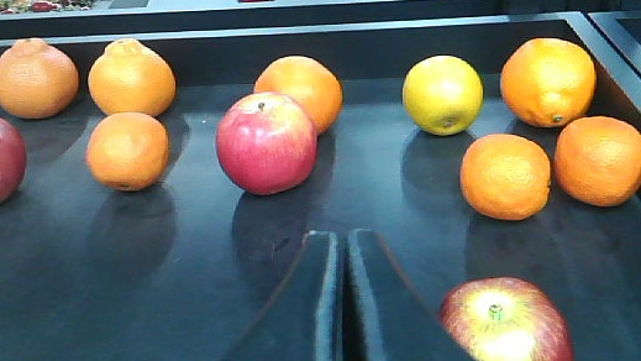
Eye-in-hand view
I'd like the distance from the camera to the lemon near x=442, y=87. about 63.0 cm
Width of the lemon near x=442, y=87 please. about 8.1 cm
